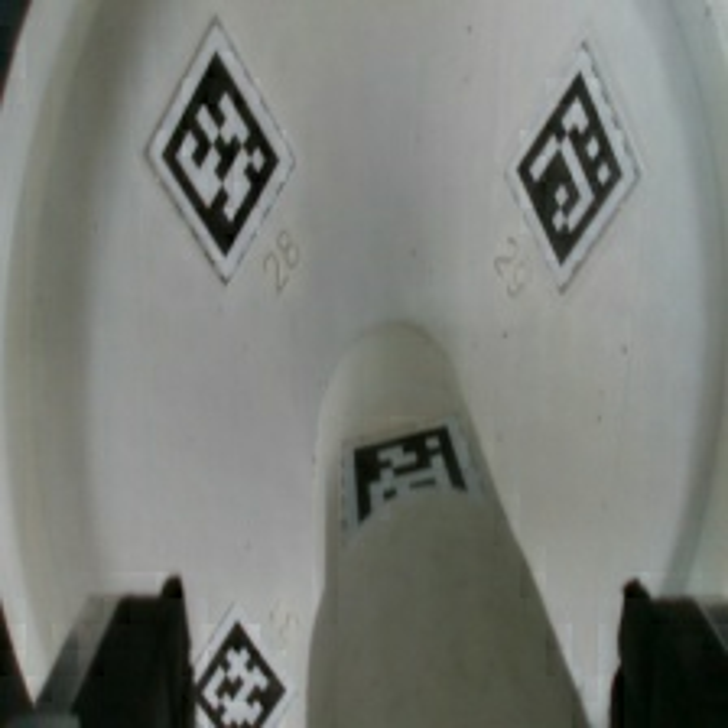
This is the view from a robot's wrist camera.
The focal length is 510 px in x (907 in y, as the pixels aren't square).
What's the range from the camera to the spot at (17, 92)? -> 109 mm
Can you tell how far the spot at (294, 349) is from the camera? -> 134 mm
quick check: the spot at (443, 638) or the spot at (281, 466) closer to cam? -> The spot at (443, 638)
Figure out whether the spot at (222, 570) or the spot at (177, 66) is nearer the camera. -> The spot at (177, 66)
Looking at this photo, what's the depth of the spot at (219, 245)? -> 128 mm
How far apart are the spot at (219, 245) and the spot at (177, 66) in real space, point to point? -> 25 mm
